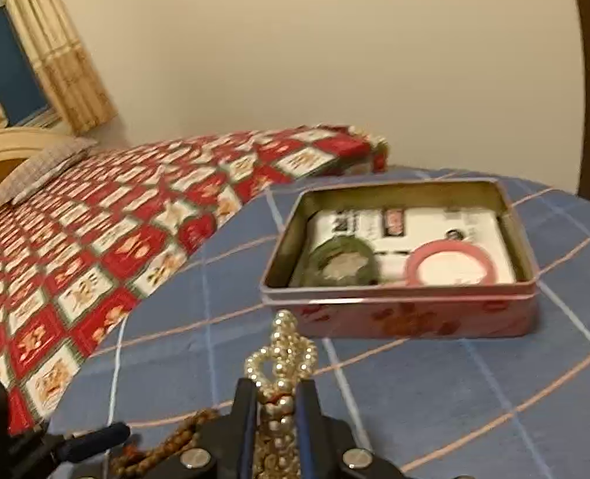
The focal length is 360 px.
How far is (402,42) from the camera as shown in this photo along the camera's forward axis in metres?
1.208

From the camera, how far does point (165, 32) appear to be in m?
1.811

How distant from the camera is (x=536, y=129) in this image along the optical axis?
1.077m

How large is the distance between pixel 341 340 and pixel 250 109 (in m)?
1.821

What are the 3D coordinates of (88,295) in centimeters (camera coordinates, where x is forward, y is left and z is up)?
(40.2, 26.4, -6.4)

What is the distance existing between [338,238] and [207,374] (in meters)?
0.168

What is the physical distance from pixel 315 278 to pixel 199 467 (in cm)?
25.0

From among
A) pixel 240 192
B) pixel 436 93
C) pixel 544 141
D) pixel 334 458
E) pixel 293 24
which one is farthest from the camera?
pixel 293 24

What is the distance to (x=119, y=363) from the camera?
278mm

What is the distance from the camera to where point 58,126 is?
5.810ft

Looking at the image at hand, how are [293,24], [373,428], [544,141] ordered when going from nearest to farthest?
1. [373,428]
2. [544,141]
3. [293,24]

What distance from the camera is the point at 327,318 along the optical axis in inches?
9.77

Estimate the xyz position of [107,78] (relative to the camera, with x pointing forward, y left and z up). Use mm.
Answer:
(1969, 1196, 1128)

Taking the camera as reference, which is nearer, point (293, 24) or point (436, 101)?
point (436, 101)

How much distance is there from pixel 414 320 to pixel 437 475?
0.342 feet

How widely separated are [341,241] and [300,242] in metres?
0.040

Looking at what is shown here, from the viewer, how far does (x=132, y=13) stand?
1.830m

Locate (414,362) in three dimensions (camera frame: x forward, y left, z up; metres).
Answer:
(0.222, -0.082, -0.080)

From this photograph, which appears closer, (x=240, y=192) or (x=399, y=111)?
(x=240, y=192)

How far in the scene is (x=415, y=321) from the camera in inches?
9.01

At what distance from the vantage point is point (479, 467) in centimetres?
14.9

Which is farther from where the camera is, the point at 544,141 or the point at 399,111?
the point at 399,111

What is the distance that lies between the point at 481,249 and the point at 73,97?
2.256 meters
